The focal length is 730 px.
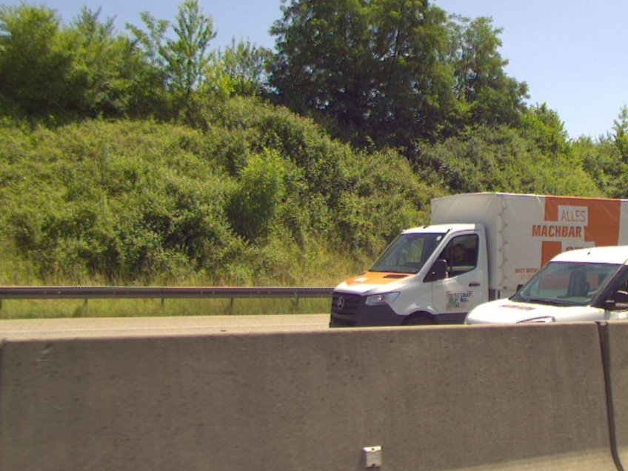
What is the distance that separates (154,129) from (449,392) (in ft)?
95.8

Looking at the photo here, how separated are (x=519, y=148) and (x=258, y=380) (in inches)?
1414

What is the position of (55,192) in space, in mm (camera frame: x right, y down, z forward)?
(-8562, -1380, 25508)

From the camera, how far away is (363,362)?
12.5 ft

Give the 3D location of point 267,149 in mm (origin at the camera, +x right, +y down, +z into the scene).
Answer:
(-1939, -3599, 32177)

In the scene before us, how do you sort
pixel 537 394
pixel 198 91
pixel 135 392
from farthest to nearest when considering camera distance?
pixel 198 91 > pixel 537 394 > pixel 135 392

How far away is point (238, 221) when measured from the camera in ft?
89.3

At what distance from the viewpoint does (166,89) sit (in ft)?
120

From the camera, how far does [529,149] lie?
1491 inches

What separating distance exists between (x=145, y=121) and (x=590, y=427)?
30.1 meters

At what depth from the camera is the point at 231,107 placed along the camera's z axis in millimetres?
33218

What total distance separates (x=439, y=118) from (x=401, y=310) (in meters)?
27.6

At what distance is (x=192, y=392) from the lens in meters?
3.44

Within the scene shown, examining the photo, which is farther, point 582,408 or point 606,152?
point 606,152

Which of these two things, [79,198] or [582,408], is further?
[79,198]

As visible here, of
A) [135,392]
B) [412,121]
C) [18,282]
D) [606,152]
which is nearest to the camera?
[135,392]

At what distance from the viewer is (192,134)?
30.9 m

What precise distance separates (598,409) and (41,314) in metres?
16.0

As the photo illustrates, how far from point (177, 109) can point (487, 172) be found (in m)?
15.0

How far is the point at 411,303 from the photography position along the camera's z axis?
12.0 meters

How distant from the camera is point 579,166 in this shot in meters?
41.4

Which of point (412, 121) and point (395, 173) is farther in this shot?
point (412, 121)

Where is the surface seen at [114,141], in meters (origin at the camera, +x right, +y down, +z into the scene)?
(-7.66, -3.51, 29.43)
